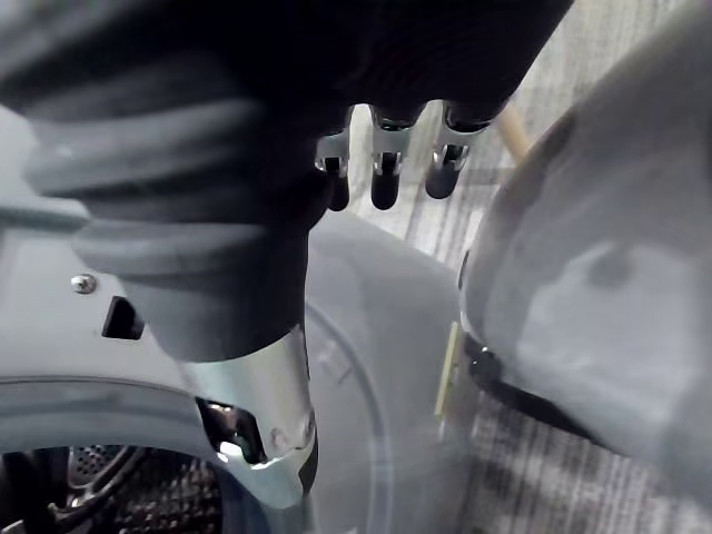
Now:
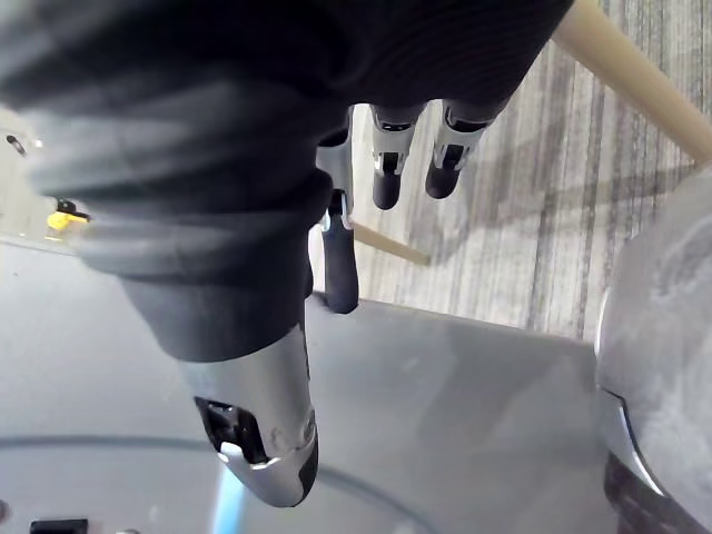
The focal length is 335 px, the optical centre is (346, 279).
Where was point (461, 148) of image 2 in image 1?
on the gripper
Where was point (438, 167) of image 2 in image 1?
on the gripper
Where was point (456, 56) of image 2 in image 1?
on the gripper
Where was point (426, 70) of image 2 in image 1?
on the gripper
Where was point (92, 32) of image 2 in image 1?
on the gripper
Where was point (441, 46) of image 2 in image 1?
on the gripper
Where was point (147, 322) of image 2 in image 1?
on the gripper
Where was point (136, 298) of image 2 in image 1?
on the gripper
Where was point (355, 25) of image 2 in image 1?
on the gripper
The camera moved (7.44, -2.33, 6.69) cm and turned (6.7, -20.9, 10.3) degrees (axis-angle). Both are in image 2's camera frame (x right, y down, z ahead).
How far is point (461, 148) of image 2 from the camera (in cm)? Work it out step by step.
Same point in image 1: it moves with the camera, so can't triangulate
Estimated depth ~ 14.4 cm
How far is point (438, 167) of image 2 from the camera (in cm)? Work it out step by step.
Same point in image 1: it moves with the camera, so can't triangulate
Estimated depth ~ 16.9 cm
